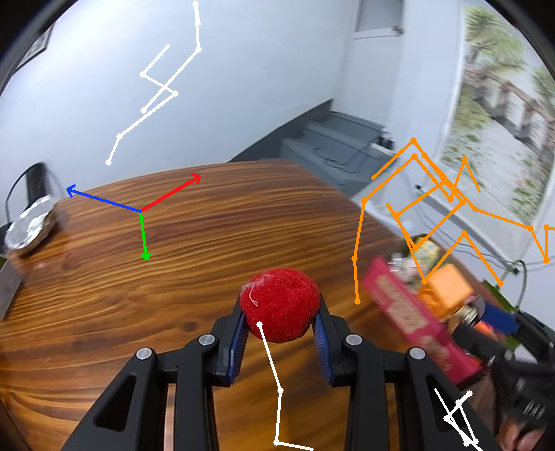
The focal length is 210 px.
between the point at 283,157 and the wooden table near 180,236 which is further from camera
the point at 283,157
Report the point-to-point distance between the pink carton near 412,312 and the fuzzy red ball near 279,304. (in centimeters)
about 21.7 centimetres
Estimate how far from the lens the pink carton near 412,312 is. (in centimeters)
about 22.5 centimetres
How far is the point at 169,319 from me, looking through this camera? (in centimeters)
about 22.2 centimetres
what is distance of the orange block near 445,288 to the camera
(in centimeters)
about 20.2 centimetres
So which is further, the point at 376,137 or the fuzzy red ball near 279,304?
the point at 376,137
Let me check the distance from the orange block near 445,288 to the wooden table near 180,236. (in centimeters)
about 40.7 centimetres
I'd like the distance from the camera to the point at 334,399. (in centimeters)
about 17.4 centimetres
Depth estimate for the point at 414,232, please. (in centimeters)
about 118.7 centimetres
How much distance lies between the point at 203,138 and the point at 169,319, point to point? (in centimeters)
about 168.3 centimetres
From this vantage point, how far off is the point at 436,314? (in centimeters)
about 20.3 centimetres
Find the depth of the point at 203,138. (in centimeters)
about 151.5 centimetres
